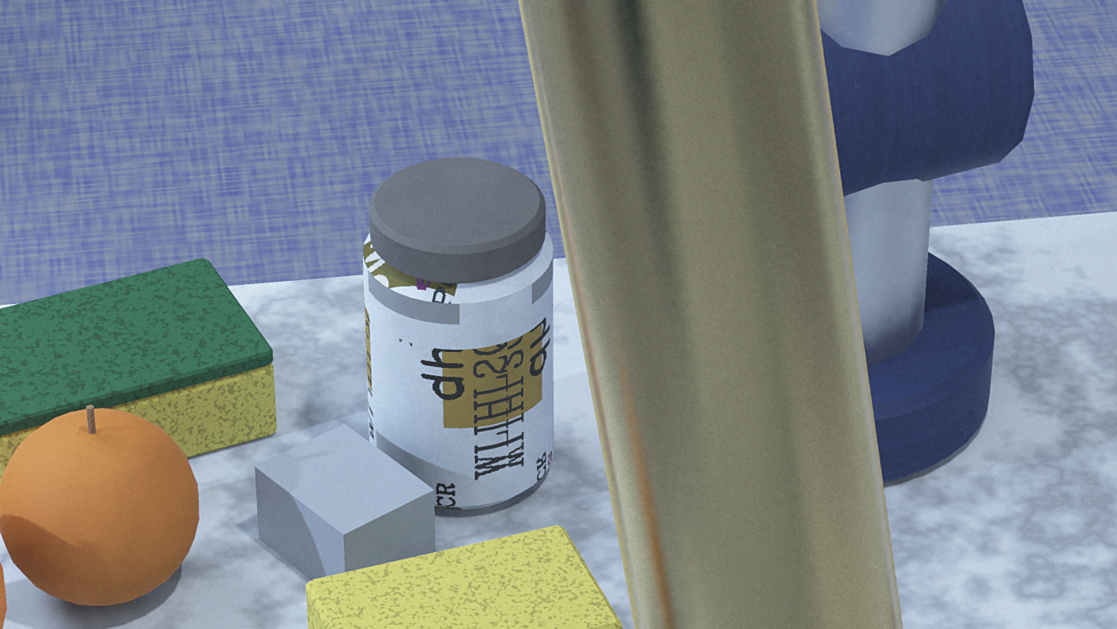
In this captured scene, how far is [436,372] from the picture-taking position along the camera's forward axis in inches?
48.72

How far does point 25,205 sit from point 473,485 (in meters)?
1.470

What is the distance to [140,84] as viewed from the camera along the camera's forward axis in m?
2.826

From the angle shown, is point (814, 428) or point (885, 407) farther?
point (885, 407)

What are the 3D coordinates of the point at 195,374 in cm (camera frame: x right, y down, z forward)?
(-12.7, 2.1, 128.2)

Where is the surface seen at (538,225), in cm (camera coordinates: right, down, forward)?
(-0.7, -3.0, 122.8)

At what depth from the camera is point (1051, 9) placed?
292.3cm

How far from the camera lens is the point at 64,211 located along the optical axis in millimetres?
2675

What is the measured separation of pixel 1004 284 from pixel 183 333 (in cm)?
31.8

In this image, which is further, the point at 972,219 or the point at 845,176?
the point at 972,219

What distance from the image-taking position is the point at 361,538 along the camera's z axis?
1.221 metres

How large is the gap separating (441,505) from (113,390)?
121mm

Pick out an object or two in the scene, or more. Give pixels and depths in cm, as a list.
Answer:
- block [342, 506]: 122.7 cm

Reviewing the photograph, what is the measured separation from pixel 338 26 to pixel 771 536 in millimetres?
2140

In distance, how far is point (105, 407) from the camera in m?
1.272

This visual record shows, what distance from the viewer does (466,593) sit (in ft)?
3.855

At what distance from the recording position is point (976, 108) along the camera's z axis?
1.231 m
